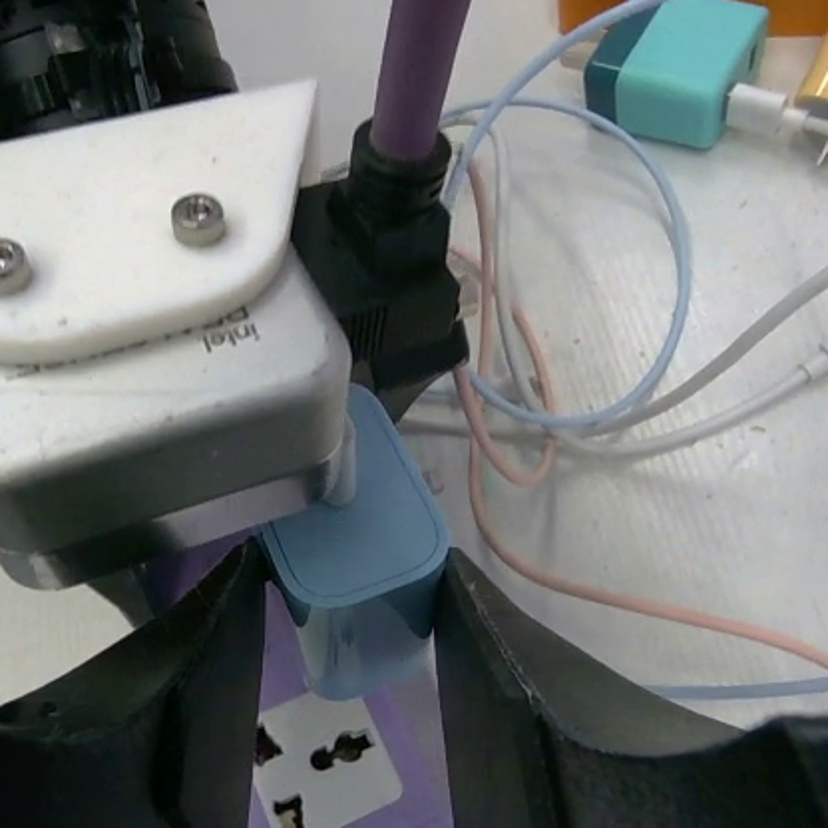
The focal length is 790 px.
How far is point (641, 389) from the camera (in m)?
0.238
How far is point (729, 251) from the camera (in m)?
0.246
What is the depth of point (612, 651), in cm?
21.9
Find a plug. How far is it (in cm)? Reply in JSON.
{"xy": [663, 70], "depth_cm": 24.4}
